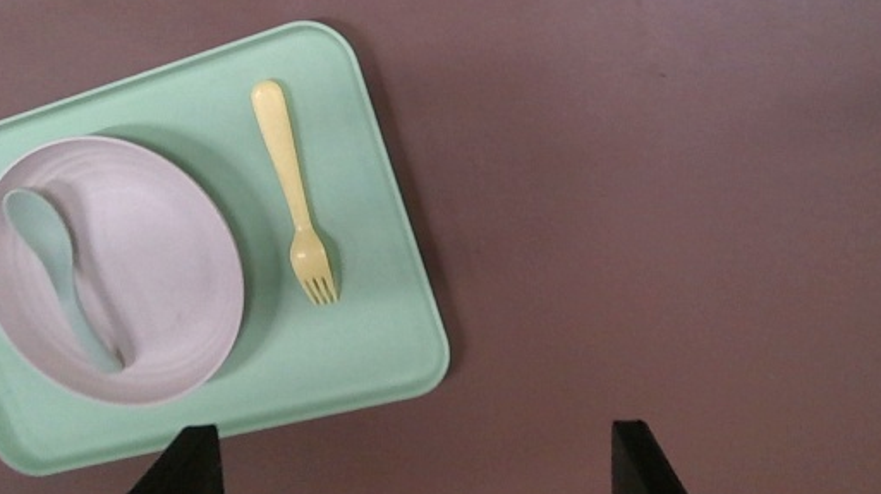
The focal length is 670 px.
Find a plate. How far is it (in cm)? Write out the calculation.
Position in the image: (157, 256)
Edges: (9, 169), (213, 373)
Apparent size = sqrt((213 - 9)^2 + (373 - 169)^2) = 288 px
True size: about 19.8 cm
Distance from the camera = focal length * true size / apparent size = 670 * 19.8 / 288 = 46.1 cm
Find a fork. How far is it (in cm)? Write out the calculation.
Position in the image: (309, 259)
Edges: (261, 83), (321, 303)
Apparent size = sqrt((321 - 261)^2 + (303 - 83)^2) = 228 px
True size: about 15.6 cm
Distance from the camera = focal length * true size / apparent size = 670 * 15.6 / 228 = 45.8 cm
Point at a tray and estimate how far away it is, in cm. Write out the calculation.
Position in the image: (303, 362)
Edges: (106, 85), (218, 426)
Apparent size = sqrt((218 - 106)^2 + (426 - 85)^2) = 359 px
True size: about 26.2 cm
Distance from the camera = focal length * true size / apparent size = 670 * 26.2 / 359 = 48.9 cm
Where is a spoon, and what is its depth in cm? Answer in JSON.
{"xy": [31, 213], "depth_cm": 45.9}
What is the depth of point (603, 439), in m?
0.47
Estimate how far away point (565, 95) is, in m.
0.42
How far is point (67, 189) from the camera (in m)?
0.47
